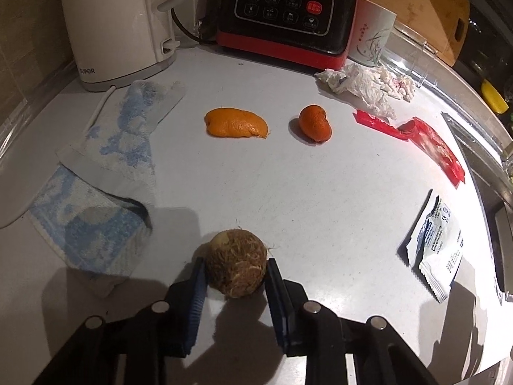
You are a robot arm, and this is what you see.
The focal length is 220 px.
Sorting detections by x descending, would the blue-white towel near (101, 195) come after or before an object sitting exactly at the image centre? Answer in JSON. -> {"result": "after"}
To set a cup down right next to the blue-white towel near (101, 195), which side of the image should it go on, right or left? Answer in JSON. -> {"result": "left"}
